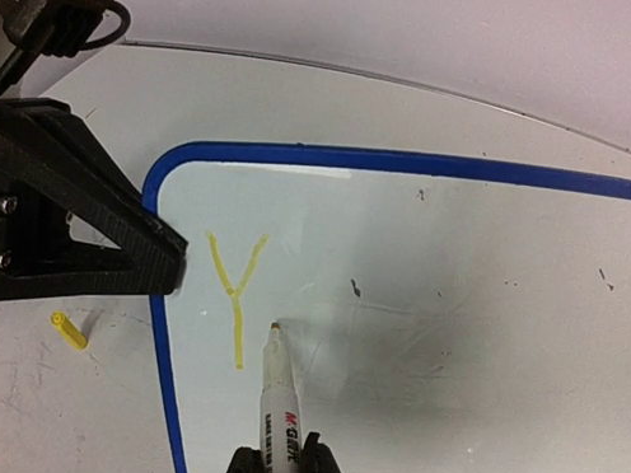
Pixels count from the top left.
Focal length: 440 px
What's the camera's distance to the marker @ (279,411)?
Approximately 10.0 cm
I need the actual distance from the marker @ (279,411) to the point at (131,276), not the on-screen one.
Approximately 7.1 cm
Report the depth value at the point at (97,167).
Approximately 14.0 cm
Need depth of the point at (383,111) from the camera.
Approximately 48.4 cm
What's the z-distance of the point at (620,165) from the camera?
Approximately 42.0 cm
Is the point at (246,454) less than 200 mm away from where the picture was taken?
Yes
